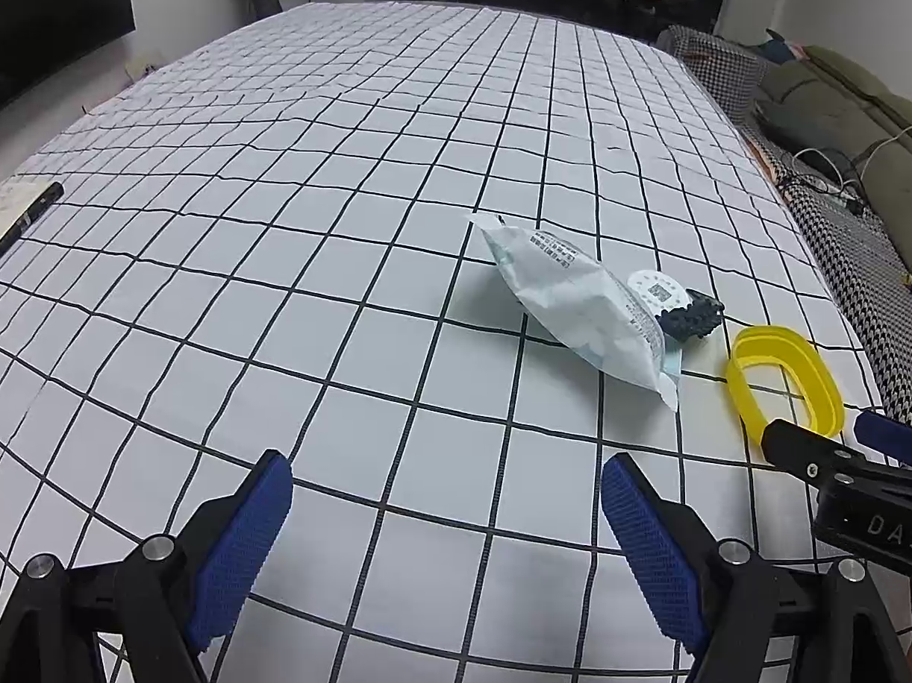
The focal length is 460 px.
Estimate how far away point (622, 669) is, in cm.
11.9
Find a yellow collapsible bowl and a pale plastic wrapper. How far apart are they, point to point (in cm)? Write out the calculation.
Yellow collapsible bowl: at (760, 345), depth: about 21.1 cm
Pale plastic wrapper: at (557, 282), depth: about 18.2 cm
Difference in the image plane: about 13.1 cm
Depth difference = 21.1 - 18.2 = 2.9 cm
Straight-line distance = sqrt(difference in the image plane^2 + depth difference^2) = sqrt(13.1^2 + 2.9^2) = 13.4 cm
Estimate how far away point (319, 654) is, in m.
0.12
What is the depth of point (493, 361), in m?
0.20
